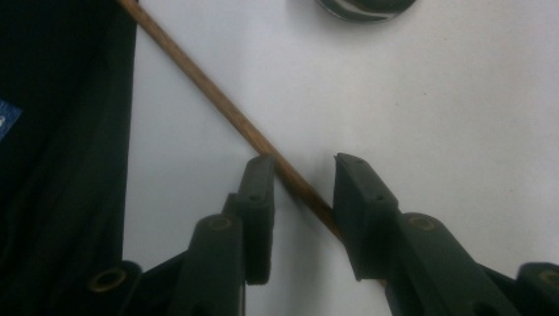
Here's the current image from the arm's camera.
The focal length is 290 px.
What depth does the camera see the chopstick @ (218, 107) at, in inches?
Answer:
Depth: 4.4 inches.
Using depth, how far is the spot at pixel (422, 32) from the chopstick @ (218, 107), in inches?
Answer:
I'd say 3.4 inches.
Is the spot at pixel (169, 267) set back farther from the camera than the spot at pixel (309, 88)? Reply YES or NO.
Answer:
NO.
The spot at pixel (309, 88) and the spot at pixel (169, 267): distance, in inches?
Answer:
Estimated: 3.2 inches.
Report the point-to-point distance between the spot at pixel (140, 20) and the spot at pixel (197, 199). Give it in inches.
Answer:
Close to 2.9 inches.
